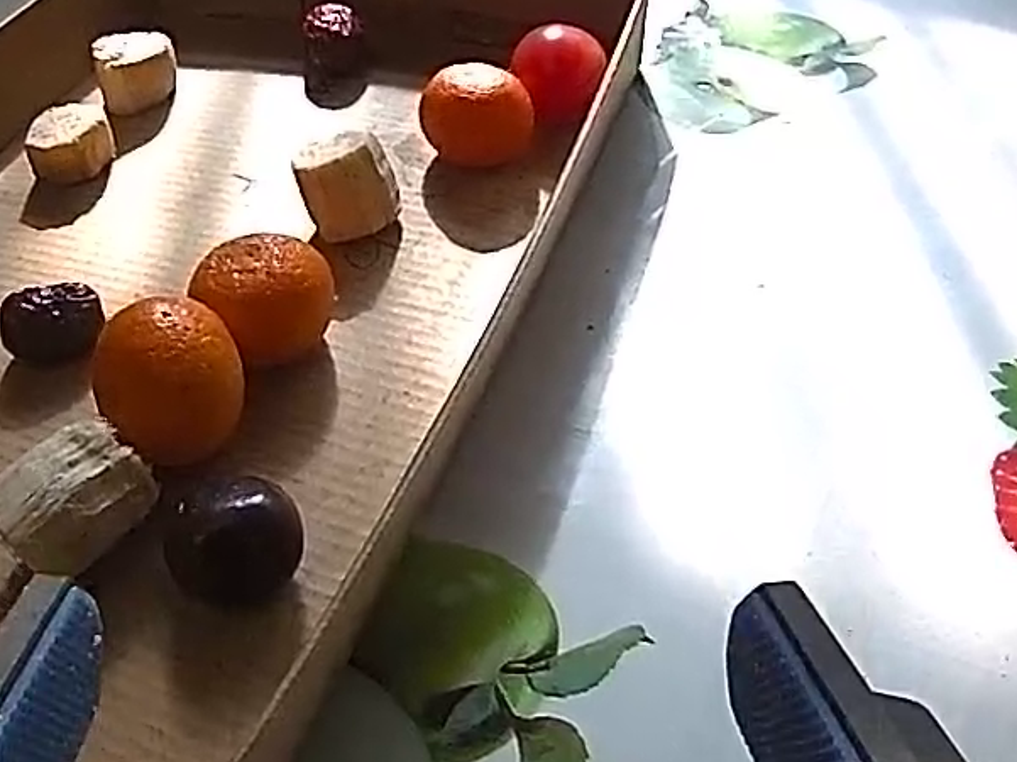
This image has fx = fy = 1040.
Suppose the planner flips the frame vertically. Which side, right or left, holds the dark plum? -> left
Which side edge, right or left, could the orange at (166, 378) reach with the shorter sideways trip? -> left
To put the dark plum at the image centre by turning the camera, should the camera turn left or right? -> left
